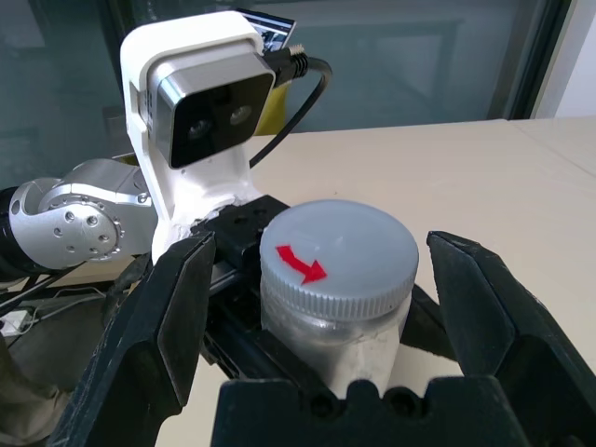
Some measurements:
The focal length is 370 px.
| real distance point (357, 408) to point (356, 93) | 132 cm |
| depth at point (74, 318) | 132 cm |
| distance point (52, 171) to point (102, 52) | 47 cm |
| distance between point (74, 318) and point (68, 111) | 73 cm |
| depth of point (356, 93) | 127 cm |
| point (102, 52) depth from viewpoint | 110 cm |
